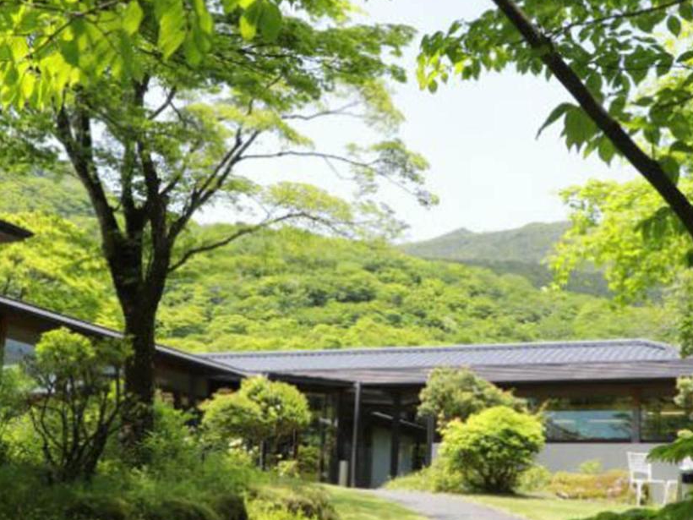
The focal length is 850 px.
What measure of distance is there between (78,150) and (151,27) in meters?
4.86

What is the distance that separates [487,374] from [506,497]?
6.64 meters

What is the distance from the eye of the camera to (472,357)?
2812 centimetres

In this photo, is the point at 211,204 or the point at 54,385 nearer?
the point at 54,385

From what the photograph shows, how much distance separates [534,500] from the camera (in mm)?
16647

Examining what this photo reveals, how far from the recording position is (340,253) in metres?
17.1

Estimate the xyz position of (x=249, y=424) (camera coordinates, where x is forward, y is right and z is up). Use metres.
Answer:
(15.68, -1.78, -3.02)

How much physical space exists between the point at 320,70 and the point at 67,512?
554 cm

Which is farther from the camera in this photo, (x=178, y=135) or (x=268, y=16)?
(x=178, y=135)

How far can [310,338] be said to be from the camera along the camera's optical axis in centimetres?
3594

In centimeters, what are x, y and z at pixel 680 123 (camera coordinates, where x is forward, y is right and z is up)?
(237, 94, 38)

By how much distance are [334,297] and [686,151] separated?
37.1 m

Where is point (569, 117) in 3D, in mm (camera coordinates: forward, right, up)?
(2077, 546, 348)

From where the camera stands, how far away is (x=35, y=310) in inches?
616

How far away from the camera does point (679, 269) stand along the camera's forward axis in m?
10.4

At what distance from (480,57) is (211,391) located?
21.3 metres

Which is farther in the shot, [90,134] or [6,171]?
[90,134]

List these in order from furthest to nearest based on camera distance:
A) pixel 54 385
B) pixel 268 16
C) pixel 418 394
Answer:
pixel 418 394 → pixel 54 385 → pixel 268 16

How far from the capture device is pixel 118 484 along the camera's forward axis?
8.74 meters

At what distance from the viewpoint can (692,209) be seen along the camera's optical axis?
2.09 meters

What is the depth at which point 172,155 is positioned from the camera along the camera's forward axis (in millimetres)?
11182

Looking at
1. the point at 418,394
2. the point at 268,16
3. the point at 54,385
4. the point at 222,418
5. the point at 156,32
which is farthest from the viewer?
the point at 418,394

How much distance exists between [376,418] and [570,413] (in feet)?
23.6
